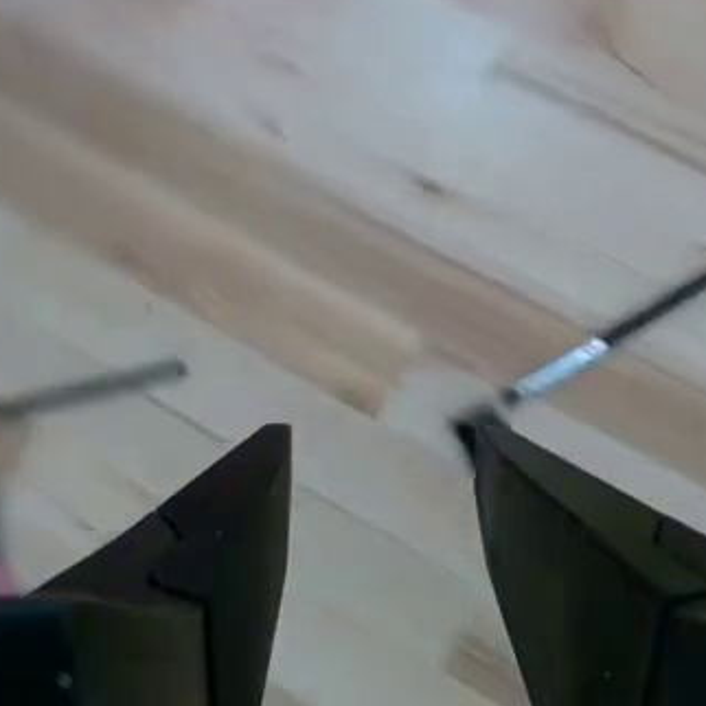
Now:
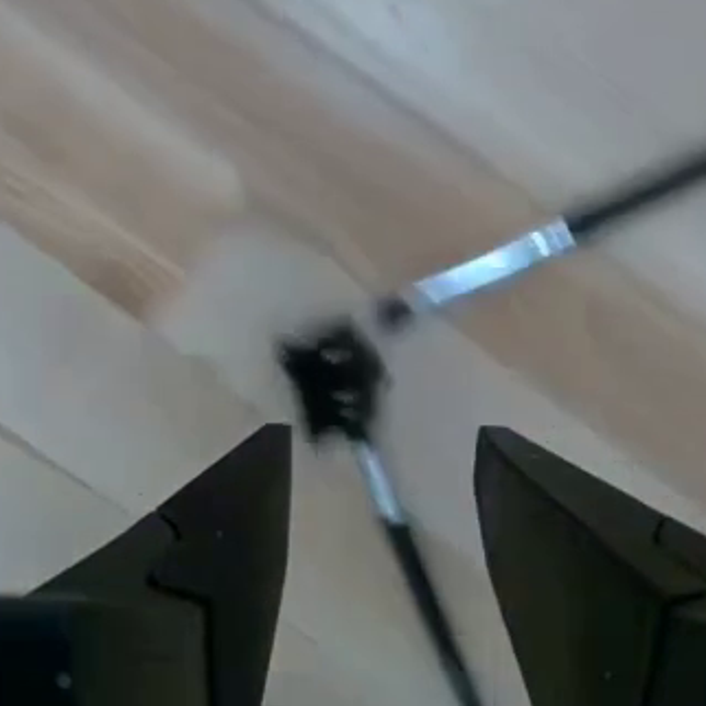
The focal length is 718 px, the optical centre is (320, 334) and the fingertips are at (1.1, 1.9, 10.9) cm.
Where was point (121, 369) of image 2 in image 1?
[365, 446]
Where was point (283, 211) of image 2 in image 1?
[444, 350]
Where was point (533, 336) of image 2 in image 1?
[600, 405]
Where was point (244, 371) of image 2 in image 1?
[436, 441]
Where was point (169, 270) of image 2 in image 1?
[385, 389]
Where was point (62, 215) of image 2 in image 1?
[323, 366]
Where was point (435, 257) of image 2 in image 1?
[529, 365]
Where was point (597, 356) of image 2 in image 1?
[637, 411]
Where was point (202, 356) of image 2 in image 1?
[410, 434]
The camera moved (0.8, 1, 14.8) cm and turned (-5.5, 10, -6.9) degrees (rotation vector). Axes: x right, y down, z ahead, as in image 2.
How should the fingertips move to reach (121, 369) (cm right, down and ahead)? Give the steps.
Same point in image 1: (365, 446)
Lens distortion: small
Without the rotation = (365, 446) rotated by (5.5, -10, 6.9) degrees = (230, 374)
Parallax in x = 230 − 121 = 109 px
Pixels from centre = 230 − 320 = -90 px
Depth = (focal length × move right − pixels from centre × move ahead) / parallax = (718 × 0.8 − (-90) × 14.8) / 109 = (574.4 − (-1332)) / 109 = 1906.4 / 109 = 17.5 cm
Right of the camera = (x − centre x) × depth / focal length = (121 − 320) × 17.5 / 718 = -4.9 cm
Down from the camera = (y − centre y) × depth / focal length = (369 − 334) × 17.5 / 718 = 0.9 cm
From the fingertips = (right, down, depth) − fingertips = (-4.9, 0.9, 17.5) − (1.1, 1.9, 10.9) = (-6.0, -1.0, 6.6) cm
Would the fingertips close on that exact spot? no
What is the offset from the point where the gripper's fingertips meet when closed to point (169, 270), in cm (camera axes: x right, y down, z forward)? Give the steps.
Same point in image 1: (385, 389)
Lens distortion: small
Without the rotation = (385, 389) rotated by (5.5, -10, 6.9) degrees = (257, 320)
Parallax in x = 257 − 169 = 88 px
Pixels from centre = 257 − 320 = -63 px
Depth = (focal length × move right − pixels from centre × move ahead) / parallax = (718 × 0.8 − (-63) × 14.8) / 88 = (574.4 − (-932.4)) / 88 = 1506.8 / 88 = 17.1 cm
Right of the camera = (x − centre x) × depth / focal length = (169 − 320) × 17.1 / 718 = -3.6 cm
Down from the camera = (y − centre y) × depth / focal length = (270 − 334) × 17.1 / 718 = -1.5 cm
From the fingertips = (right, down, depth) − fingertips = (-3.6, -1.5, 17.1) − (1.1, 1.9, 10.9) = (-4.7, -3.4, 6.2) cm
Would the fingertips close on that exact spot? no
